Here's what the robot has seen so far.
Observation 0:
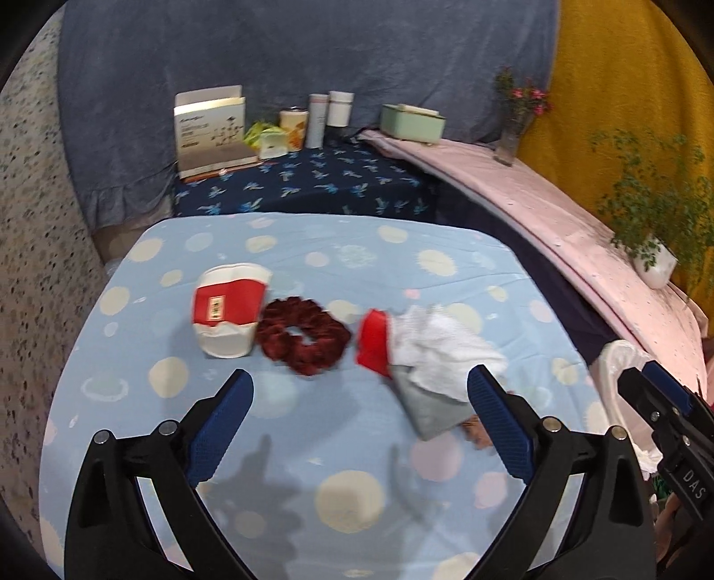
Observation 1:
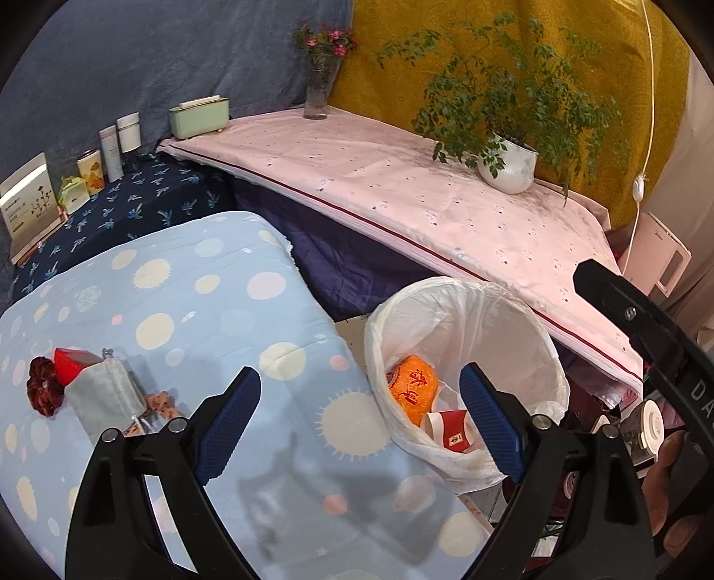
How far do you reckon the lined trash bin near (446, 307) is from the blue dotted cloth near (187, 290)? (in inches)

13.8 inches

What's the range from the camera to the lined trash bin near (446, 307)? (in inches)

14.9 inches

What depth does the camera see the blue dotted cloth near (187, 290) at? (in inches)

11.7 inches

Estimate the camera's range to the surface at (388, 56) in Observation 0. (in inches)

26.9 inches

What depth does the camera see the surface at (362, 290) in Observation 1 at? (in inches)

29.5 inches

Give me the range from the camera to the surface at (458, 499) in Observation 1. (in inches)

7.0 inches

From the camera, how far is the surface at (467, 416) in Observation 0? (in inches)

8.2 inches

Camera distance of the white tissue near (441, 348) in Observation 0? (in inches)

8.2 inches

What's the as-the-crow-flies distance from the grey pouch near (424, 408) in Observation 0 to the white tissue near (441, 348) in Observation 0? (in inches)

2.2 inches

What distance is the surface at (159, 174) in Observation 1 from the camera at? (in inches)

24.1 inches

